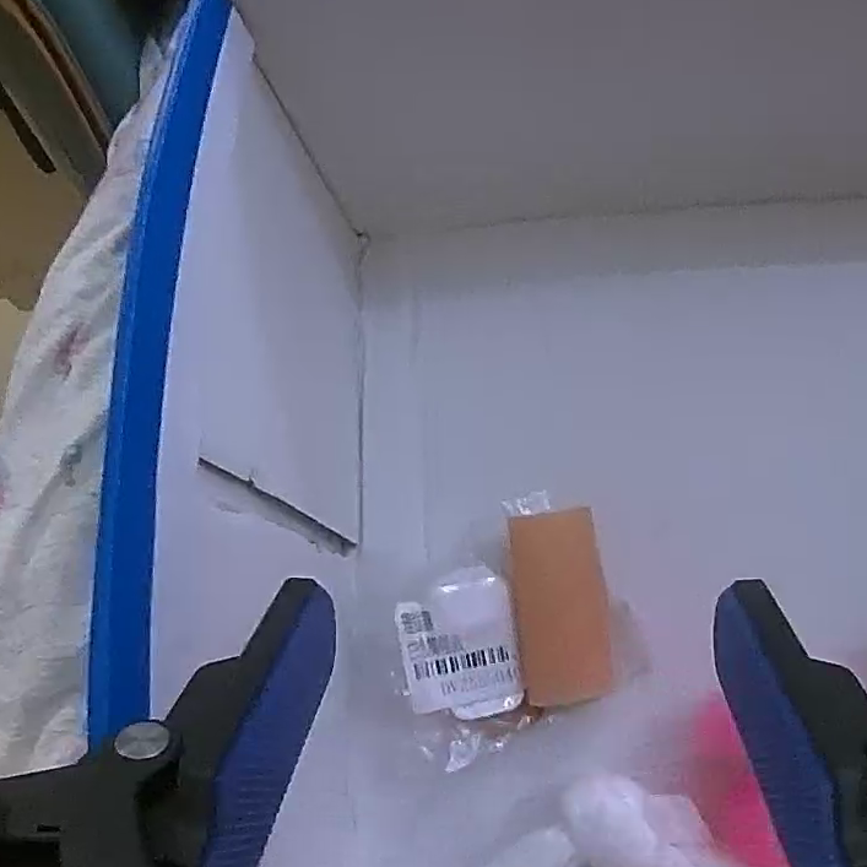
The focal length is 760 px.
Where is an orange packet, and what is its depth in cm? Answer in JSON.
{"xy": [558, 612], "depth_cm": 18.8}
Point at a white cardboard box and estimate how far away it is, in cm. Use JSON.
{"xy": [654, 48], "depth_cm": 17.9}
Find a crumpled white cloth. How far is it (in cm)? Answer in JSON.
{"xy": [617, 834], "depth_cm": 16.4}
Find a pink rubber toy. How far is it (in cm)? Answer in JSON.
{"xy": [729, 782], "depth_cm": 17.7}
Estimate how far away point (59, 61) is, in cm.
36.8
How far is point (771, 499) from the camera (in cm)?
20.7
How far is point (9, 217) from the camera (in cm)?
72.3
